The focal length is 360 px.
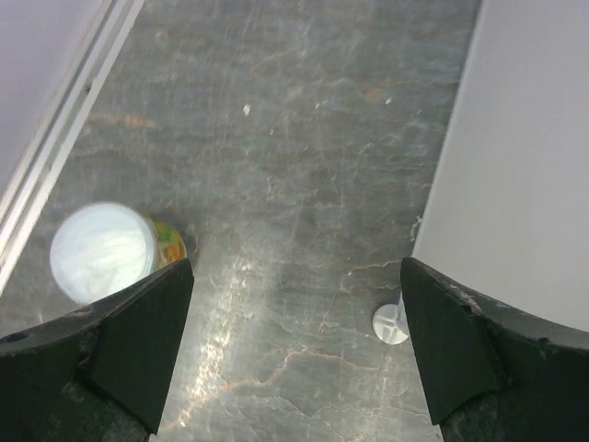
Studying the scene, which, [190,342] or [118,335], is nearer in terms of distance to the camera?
[118,335]

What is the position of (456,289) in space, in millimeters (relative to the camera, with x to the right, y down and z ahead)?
(45, 20, 104)

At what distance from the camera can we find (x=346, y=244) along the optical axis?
34.7cm

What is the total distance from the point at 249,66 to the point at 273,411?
337 mm

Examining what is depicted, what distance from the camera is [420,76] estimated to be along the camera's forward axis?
0.37 m

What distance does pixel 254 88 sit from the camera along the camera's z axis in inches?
14.47

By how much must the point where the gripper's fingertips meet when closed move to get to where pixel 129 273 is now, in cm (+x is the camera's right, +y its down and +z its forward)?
(-12.0, 1.9, 10.7)

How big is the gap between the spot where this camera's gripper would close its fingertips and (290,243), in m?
0.20

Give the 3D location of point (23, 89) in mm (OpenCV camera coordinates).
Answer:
(-287, -135, 368)

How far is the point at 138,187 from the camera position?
1.154ft

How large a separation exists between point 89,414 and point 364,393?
0.964 ft

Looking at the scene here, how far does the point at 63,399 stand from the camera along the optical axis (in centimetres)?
7.2

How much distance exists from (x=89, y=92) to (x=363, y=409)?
0.41m

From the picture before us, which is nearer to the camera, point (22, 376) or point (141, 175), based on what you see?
point (22, 376)

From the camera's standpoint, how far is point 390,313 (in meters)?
0.33

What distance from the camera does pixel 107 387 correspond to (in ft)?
0.28

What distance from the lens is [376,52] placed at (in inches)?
14.78

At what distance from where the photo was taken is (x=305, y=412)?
0.33 m

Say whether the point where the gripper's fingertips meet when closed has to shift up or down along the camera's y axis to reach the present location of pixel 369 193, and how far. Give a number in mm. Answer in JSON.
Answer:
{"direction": "up", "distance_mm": 45}

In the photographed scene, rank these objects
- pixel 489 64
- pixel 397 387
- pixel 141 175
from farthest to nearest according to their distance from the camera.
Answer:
pixel 141 175 → pixel 397 387 → pixel 489 64

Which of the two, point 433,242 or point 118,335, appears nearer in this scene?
point 118,335

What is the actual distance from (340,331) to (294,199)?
0.13m

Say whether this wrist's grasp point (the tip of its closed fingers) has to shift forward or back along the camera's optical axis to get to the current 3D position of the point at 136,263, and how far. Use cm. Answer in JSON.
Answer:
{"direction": "forward", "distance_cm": 10.7}

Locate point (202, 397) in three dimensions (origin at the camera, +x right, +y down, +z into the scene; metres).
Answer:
(-0.089, 0.162, 0.326)

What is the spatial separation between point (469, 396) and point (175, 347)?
98 millimetres

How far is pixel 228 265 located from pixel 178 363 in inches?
3.95

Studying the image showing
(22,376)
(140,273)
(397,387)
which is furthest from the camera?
(397,387)
